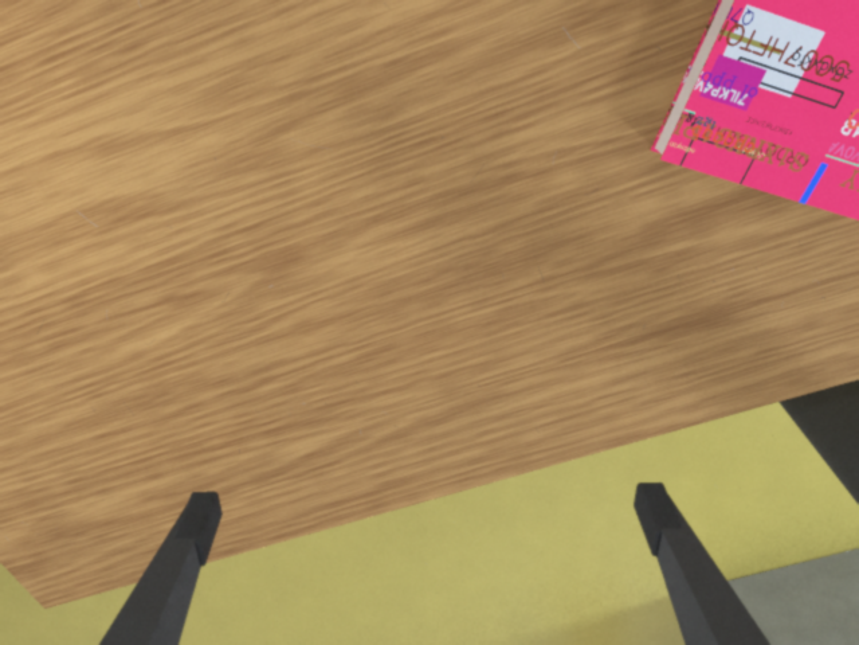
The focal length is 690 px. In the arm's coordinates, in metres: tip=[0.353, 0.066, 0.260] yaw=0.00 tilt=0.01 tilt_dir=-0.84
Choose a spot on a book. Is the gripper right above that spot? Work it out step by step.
Book: pixel (773, 101)
Spot straight below the gripper: (418, 152)
Error right in the image ≈ 0.182 m
Error up in the image ≈ 0.028 m
Image right, in the arm's axes = (cos(yaw), sin(yaw)) = (cos(0.00), sin(0.00)) = (1.000, 0.000)
Image up, in the arm's axes = (-sin(yaw), cos(yaw)) = (0.000, 1.000)
Move = error right × image right + error up × image up = 0.182 × (1.000, 0.000) + 0.028 × (0.000, 1.000) = (0.182, 0.028) m
Target = tip + move = (0.353, 0.066) + (0.182, 0.028) = (0.535, 0.094) m
Length of the move = √(0.182² + 0.028²) = 0.184 m
Lined up (within 0.02 m)? 0.184 ≥ 0.02, so no
